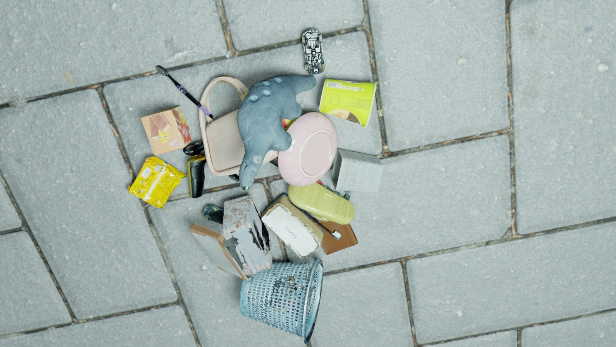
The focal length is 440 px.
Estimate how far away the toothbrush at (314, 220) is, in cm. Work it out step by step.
Edge pixels: (293, 205), (340, 236)
True span parallel to the image plane ≈ 15.3 cm
Span in the image = √((340 - 293)² + (236 - 205)²) = 56 px
Depth = focal length × true span / span in the image = 440 × 15.3 / 56 = 120.2 cm
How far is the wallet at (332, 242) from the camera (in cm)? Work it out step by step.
Edge pixels: (321, 243), (358, 243)
True span parallel to the image plane ≈ 10.4 cm
Span in the image = 358 - 321 = 37 px
Depth = focal length × true span / span in the image = 440 × 10.4 / 37 = 123.7 cm
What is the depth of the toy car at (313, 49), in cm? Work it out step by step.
Edge pixels: (310, 28), (315, 74)
True span parallel to the image plane ≈ 11.0 cm
Span in the image = √((315 - 310)² + (74 - 28)²) = 46 px
Depth = focal length × true span / span in the image = 440 × 11.0 / 46 = 105.2 cm
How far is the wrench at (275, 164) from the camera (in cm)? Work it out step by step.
Edge pixels: (273, 159), (350, 196)
True span parallel to the image plane ≈ 23.0 cm
Span in the image = √((350 - 273)² + (196 - 159)²) = 85 px
Depth = focal length × true span / span in the image = 440 × 23.0 / 85 = 119.1 cm
